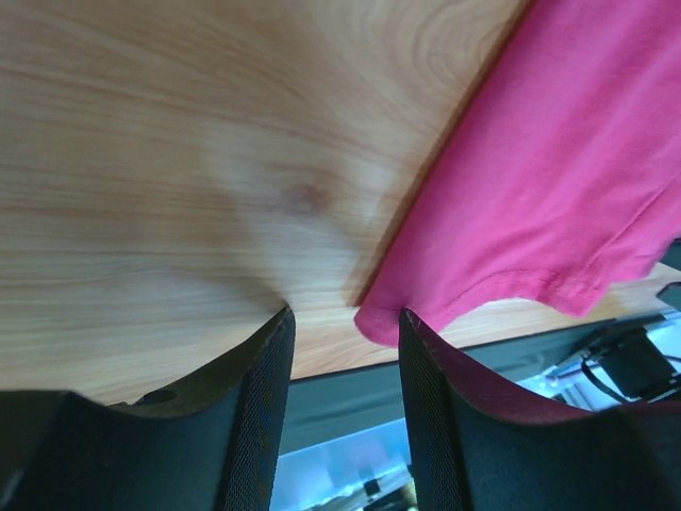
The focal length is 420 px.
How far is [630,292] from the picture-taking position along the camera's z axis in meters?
0.362

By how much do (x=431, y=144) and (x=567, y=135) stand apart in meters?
0.046

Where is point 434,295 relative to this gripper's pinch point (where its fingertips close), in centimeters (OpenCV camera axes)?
(3.4, -0.6, 0.9)

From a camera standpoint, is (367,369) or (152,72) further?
(367,369)

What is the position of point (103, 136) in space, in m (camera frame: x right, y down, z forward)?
(-0.043, -0.021, 0.072)

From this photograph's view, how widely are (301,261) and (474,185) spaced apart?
5.5cm

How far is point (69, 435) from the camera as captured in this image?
0.034 meters

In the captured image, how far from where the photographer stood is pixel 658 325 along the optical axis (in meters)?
0.539

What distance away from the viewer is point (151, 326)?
0.122 metres

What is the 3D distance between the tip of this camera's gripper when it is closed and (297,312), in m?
0.017

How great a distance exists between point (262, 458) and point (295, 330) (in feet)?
0.195

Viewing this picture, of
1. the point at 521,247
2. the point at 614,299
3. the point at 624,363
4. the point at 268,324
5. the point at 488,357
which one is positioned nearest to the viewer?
the point at 268,324

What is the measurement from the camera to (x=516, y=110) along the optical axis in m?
0.101

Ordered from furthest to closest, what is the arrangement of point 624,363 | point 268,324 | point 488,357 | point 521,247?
point 624,363 > point 488,357 > point 521,247 > point 268,324

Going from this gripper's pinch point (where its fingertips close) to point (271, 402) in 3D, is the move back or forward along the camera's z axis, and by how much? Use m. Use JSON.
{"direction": "back", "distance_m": 0.045}

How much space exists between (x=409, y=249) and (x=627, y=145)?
8.0cm

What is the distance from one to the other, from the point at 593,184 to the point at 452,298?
6.7 centimetres

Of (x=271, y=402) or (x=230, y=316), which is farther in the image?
(x=230, y=316)

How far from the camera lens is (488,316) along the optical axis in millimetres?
249

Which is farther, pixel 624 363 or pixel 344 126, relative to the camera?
pixel 624 363

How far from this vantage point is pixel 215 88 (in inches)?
2.87

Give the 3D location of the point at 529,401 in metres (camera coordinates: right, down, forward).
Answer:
(0.029, 0.023, 0.067)

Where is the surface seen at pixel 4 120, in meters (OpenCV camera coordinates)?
(-0.053, -0.021, 0.064)

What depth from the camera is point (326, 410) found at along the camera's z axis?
0.260m

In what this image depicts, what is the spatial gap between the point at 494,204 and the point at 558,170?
2.4 cm

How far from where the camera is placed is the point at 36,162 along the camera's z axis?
0.071 metres

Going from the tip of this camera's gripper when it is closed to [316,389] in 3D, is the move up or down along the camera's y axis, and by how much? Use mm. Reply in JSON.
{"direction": "down", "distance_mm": 50}
